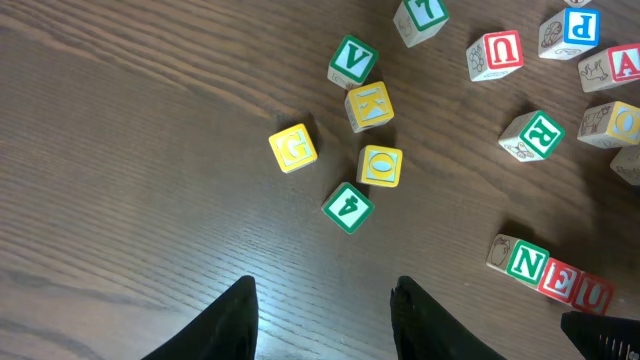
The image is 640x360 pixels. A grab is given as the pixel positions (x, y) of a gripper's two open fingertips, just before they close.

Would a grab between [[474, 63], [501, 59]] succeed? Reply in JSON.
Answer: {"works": false, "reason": "too_narrow"}

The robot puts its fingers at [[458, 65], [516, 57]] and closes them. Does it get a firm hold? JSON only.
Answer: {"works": true}

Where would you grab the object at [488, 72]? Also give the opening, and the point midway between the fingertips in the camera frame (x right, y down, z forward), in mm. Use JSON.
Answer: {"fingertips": [[449, 54], [524, 63]], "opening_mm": 68, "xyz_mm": [145, -106, 283]}

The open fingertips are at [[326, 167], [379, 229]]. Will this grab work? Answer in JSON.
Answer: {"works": true}

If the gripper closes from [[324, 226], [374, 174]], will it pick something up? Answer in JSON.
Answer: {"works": false, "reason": "blocked"}

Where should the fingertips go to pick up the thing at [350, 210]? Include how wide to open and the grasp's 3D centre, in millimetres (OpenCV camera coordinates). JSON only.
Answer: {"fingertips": [[321, 185], [369, 225]], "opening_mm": 53, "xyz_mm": [19, 22, 275]}

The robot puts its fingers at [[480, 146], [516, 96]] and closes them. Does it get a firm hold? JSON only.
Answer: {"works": false, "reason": "slips"}

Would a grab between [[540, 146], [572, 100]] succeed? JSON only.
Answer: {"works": false, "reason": "finger_hits_object"}

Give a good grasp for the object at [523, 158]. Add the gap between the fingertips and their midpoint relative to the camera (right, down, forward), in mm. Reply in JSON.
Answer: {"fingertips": [[497, 168], [549, 109]], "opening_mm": 71, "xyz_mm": [177, -36, 283]}

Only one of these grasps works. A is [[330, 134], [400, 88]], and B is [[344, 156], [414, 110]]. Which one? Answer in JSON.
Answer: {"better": "A", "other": "slips"}

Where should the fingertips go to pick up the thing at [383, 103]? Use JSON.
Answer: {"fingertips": [[328, 101], [387, 75]]}

